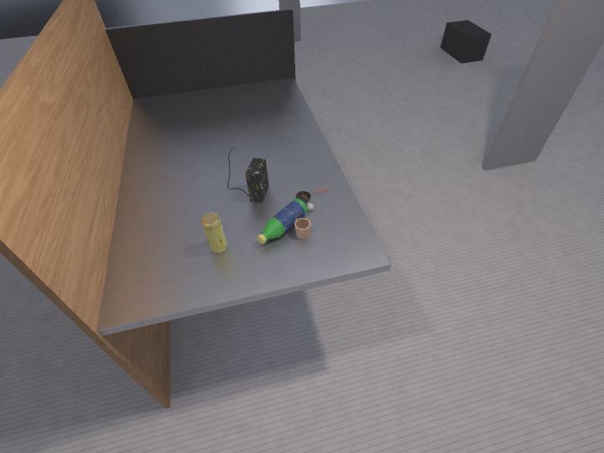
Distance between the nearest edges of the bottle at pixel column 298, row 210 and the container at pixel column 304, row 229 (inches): 0.4
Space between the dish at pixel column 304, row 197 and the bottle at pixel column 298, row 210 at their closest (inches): 1.3
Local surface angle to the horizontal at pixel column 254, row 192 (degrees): 90
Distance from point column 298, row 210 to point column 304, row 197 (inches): 5.2
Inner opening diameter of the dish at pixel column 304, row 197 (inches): 1.9
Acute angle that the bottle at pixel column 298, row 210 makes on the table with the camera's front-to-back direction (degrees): 42
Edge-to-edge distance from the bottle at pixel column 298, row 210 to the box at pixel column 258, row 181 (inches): 4.2
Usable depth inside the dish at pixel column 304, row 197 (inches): 0.6
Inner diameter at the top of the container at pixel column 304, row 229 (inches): 1.7
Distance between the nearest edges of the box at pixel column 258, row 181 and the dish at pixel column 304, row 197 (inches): 4.5
